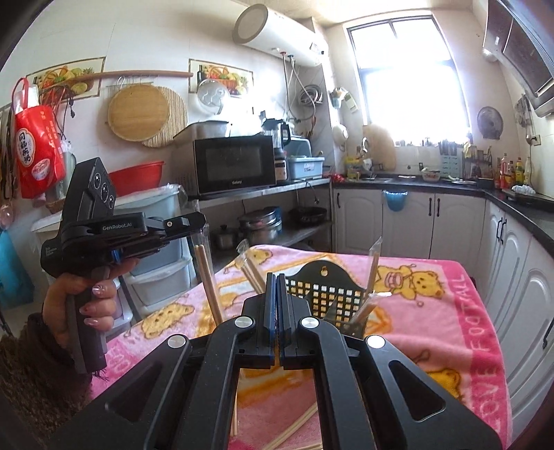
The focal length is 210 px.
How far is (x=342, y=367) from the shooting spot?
0.054m

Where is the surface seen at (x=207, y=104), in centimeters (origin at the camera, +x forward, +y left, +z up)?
(118.3, 44.5, 81.3)

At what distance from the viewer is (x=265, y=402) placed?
0.235 meters

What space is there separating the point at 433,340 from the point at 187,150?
3.654 ft

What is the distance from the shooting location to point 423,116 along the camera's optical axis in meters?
1.464

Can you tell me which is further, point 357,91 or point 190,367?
point 357,91

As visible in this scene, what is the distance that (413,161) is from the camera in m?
1.609

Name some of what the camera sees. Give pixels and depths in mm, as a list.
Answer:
- pink bear-print blanket [433, 312]: 348 mm
- dark perforated plastic utensil basket [325, 287]: 345 mm

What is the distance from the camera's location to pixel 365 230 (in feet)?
5.233

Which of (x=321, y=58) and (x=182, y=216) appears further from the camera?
(x=321, y=58)

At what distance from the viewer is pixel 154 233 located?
17.3 centimetres

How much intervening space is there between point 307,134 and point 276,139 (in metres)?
0.767

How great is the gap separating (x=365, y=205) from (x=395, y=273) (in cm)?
109.2

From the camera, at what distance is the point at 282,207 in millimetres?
1832

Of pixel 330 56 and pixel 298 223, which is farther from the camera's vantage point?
pixel 330 56

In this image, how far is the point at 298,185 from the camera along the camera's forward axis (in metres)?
1.346

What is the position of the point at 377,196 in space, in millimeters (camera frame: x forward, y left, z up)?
(1445, -760, 235)
